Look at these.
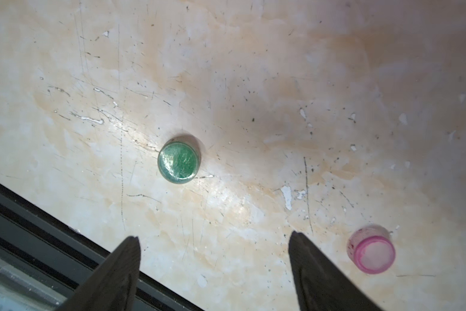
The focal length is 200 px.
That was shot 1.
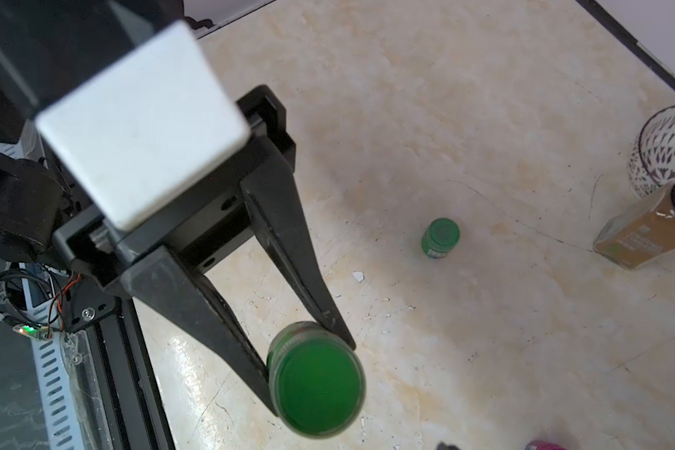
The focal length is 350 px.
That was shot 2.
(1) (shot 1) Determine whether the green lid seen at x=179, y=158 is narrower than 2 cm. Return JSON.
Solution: {"result": false}
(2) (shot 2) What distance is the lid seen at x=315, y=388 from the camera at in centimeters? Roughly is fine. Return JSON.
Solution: {"result_cm": 12}
